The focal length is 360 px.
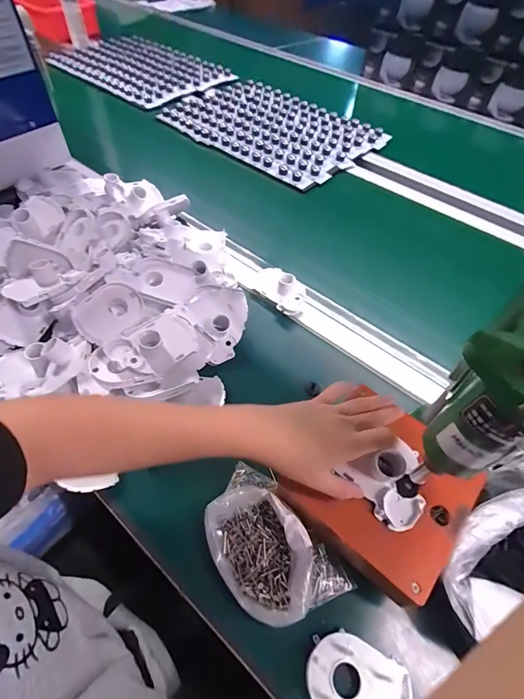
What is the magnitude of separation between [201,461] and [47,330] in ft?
0.948

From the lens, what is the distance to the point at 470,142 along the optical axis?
3.598 feet

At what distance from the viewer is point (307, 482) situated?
30.8 centimetres

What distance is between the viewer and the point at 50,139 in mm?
666

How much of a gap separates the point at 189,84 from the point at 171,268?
0.801 meters

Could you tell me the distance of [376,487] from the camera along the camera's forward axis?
334mm

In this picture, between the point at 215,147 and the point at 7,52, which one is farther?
the point at 215,147

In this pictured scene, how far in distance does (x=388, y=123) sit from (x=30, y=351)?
1257 mm

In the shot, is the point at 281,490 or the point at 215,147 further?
the point at 215,147

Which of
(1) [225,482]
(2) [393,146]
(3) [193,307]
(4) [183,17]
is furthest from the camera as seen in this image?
(4) [183,17]

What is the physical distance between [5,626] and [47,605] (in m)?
0.036

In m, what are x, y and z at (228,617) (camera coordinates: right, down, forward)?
(-0.033, 0.264, 0.349)

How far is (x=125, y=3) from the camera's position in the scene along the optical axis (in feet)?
4.834

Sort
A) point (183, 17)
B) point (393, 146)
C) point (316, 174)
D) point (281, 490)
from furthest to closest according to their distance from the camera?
point (183, 17) → point (393, 146) → point (316, 174) → point (281, 490)

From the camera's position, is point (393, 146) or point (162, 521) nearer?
point (162, 521)

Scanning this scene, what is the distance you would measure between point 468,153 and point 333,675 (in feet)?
4.332

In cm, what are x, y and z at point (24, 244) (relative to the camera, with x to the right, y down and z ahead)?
(-32.3, -14.2, 49.4)

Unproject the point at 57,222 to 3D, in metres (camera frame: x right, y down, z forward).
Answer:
(-0.322, -0.199, 0.572)

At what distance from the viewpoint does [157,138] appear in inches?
34.75

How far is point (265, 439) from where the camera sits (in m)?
0.301

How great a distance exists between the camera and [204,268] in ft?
1.781

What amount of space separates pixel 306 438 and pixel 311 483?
1.59 inches

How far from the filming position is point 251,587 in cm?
33.7
